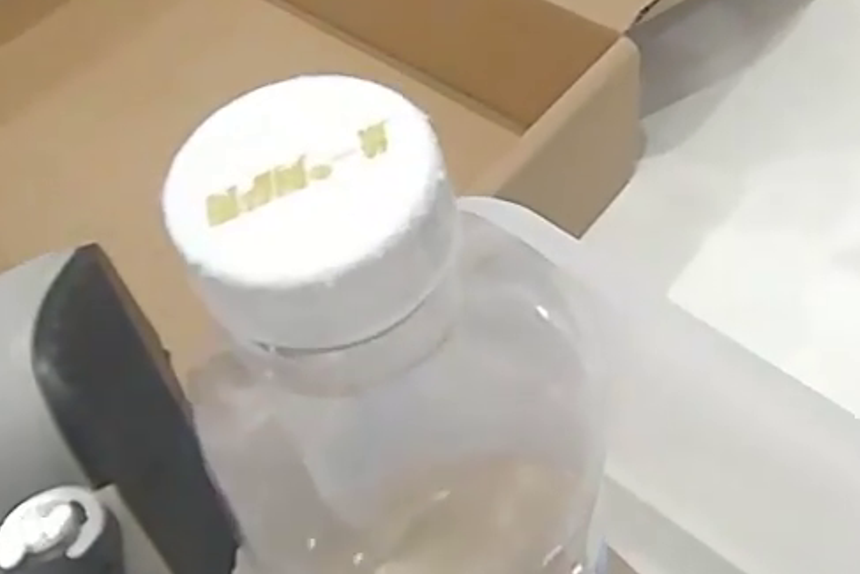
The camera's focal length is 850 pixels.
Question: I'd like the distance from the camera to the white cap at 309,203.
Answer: around 10 cm

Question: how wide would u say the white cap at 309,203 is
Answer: around 3 cm

